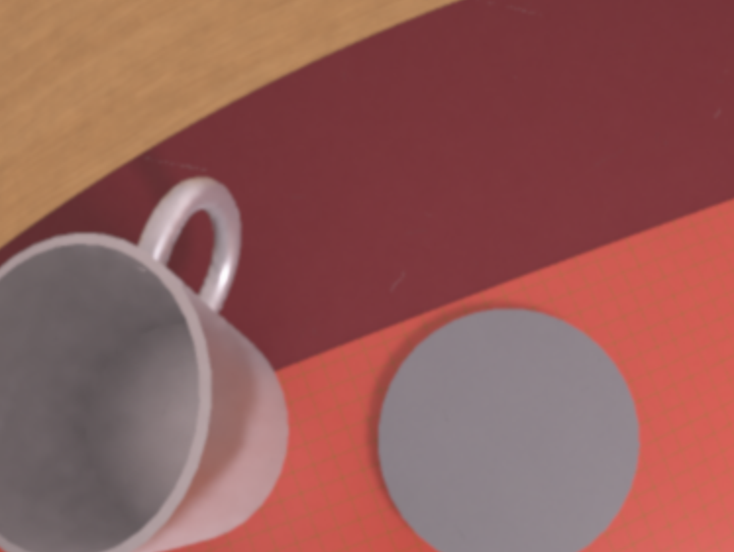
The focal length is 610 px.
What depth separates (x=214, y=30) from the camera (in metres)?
1.309

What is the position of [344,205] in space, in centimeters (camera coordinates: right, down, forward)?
(-1.0, -3.0, 25.9)

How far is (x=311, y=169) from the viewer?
266 millimetres

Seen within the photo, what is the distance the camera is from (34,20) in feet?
4.586

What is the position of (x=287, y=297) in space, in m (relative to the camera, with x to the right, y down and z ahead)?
(-0.032, 0.008, 0.248)

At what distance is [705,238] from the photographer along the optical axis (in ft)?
0.797

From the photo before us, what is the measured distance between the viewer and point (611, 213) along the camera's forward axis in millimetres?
250

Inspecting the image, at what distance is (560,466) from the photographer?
214 mm

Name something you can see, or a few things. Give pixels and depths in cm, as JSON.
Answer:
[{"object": "mug", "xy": [110, 397], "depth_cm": 23.6}, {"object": "coaster", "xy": [509, 441], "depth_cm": 21.8}]

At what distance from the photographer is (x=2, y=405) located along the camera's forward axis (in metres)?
0.177

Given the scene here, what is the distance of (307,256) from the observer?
25.3cm
